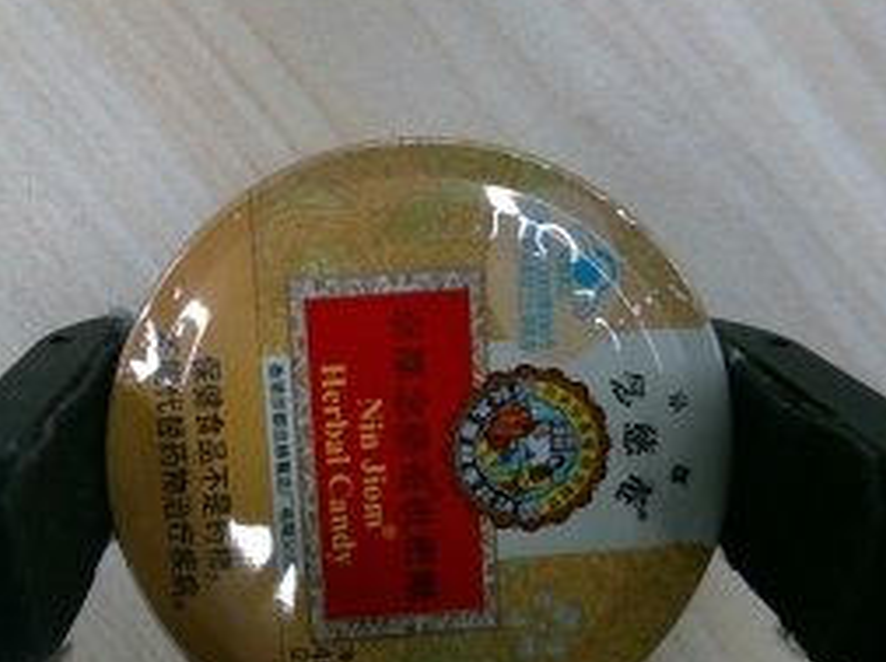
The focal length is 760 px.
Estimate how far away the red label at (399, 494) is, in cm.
7.4
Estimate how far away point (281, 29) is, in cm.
10.3
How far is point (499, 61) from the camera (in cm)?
10.4
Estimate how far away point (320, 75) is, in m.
0.10
